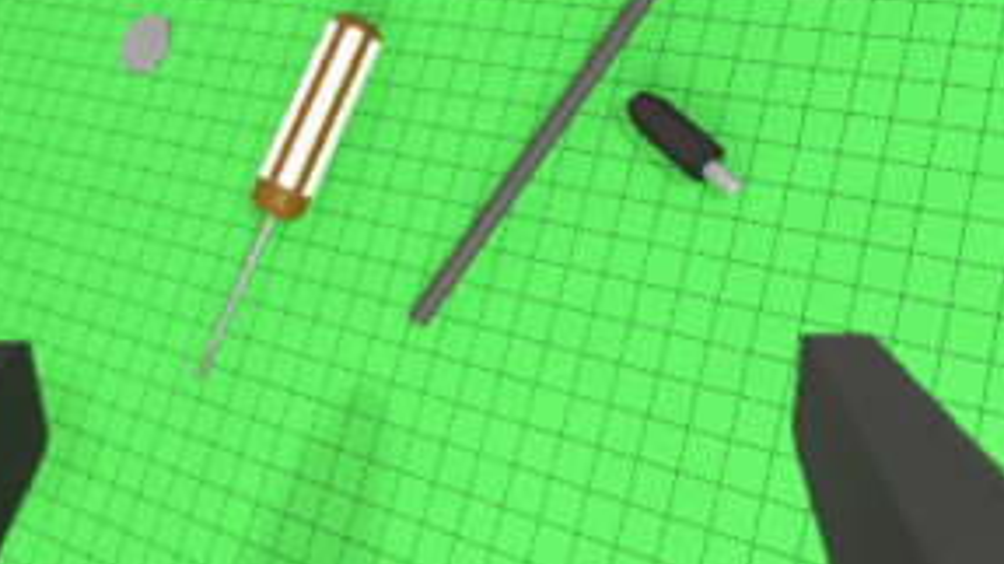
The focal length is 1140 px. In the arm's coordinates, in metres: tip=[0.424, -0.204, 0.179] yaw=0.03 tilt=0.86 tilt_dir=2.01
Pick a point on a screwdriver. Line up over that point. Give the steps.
Screwdriver: at (306, 138)
Spot straight below the gripper: (792, 474)
Error right in the image ≈ -0.137 m
Error up in the image ≈ 0.103 m
Image right, in the arm's axes = (cos(yaw), sin(yaw)) = (cos(0.03), sin(0.03)) = (1.000, 0.030)
Image up, in the arm's axes = (-sin(yaw), cos(yaw)) = (-0.030, 1.000)
Move = error right · image right + error up · image up = -0.137 · (1.000, 0.030) + 0.103 · (-0.030, 1.000) = (-0.140, 0.099) m
New position = tip + move = (0.424, -0.204) + (-0.140, 0.099) = (0.284, -0.105) m
Length of the move = √((-0.140)² + 0.099²) = 0.171 m
Lined up before moving (within 0.02 m)? 0.171 ≥ 0.02, so no
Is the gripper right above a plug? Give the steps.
Plug: at (680, 141)
Spot straight below the gripper: (792, 474)
Error right in the image ≈ -0.019 m
Error up in the image ≈ 0.086 m
Image right, in the arm's axes = (cos(yaw), sin(yaw)) = (cos(0.03), sin(0.03)) = (1.000, 0.030)
Image up, in the arm's axes = (-sin(yaw), cos(yaw)) = (-0.030, 1.000)
Move = error right · image right + error up · image up = -0.019 · (1.000, 0.030) + 0.086 · (-0.030, 1.000) = (-0.022, 0.085) m
New position = tip + move = (0.424, -0.204) + (-0.022, 0.085) = (0.402, -0.119) m
Length of the move = √((-0.022)² + 0.085²) = 0.088 m
Lined up (within 0.02 m)? 0.088 ≥ 0.02, so no
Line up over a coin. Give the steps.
Coin: at (145, 43)
Spot straight below the gripper: (792, 474)
Error right in the image ≈ -0.222 m
Error up in the image ≈ 0.159 m
Image right, in the arm's axes = (cos(yaw), sin(yaw)) = (cos(0.03), sin(0.03)) = (1.000, 0.030)
Image up, in the arm's axes = (-sin(yaw), cos(yaw)) = (-0.030, 1.000)
Move = error right · image right + error up · image up = -0.222 · (1.000, 0.030) + 0.159 · (-0.030, 1.000) = (-0.227, 0.152) m
New position = tip + move = (0.424, -0.204) + (-0.227, 0.152) = (0.197, -0.052) m
Length of the move = √((-0.227)² + 0.152²) = 0.273 m
Lined up before moving (within 0.02 m)? 0.273 ≥ 0.02, so no
